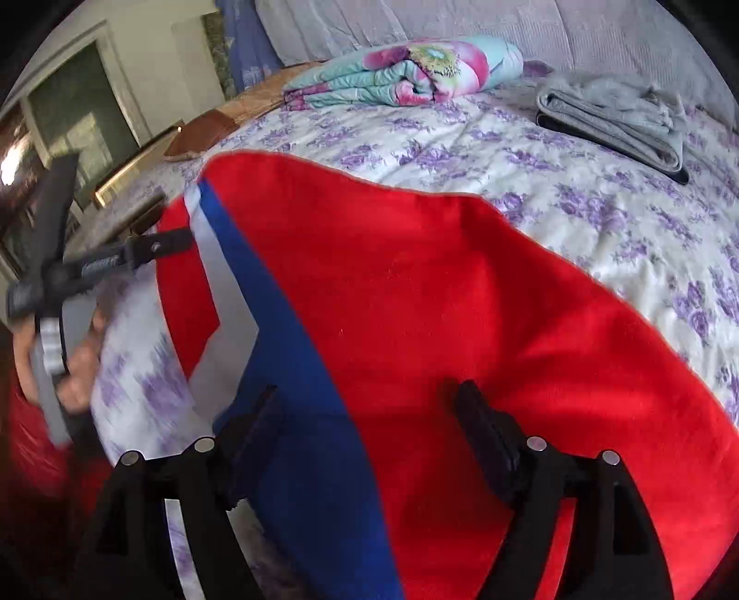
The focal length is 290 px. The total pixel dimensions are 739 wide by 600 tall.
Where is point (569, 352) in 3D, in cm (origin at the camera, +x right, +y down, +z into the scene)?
(8.7, 1.6, 10.2)

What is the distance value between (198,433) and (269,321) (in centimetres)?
7.2

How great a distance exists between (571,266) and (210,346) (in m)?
0.202

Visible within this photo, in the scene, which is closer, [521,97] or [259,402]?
[259,402]

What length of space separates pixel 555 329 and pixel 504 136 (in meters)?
0.266

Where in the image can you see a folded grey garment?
(614,120)

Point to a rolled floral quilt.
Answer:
(407, 69)

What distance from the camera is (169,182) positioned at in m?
0.432

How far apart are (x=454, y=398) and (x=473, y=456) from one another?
0.025 metres

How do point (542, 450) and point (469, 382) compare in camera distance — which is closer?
point (542, 450)

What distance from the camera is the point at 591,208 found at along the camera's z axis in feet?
0.526

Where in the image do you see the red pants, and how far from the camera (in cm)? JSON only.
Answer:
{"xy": [462, 323], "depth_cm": 12.6}

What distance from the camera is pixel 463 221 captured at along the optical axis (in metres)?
0.158

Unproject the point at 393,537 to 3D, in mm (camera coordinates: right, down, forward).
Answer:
(8, 80, 79)

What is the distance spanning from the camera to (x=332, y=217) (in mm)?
173

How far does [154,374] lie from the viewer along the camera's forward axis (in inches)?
5.61

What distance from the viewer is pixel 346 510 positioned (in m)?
0.087

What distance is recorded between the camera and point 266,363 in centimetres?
12.8

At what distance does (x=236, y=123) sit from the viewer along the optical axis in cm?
50.4

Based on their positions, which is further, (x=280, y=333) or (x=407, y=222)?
(x=407, y=222)
